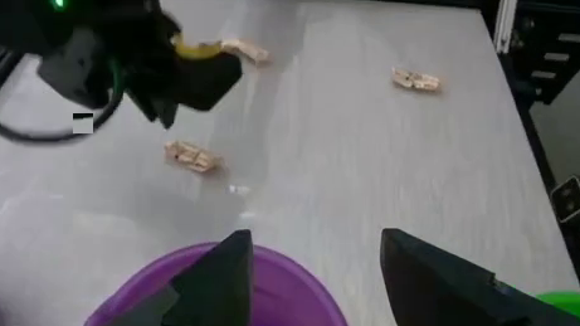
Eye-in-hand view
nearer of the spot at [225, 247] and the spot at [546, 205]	spot at [225, 247]
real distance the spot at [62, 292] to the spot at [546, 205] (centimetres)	53.7
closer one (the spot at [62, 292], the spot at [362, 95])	spot at [62, 292]
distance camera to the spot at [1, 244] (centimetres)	40.5
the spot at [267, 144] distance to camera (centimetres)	51.5
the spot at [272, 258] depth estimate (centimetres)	27.9
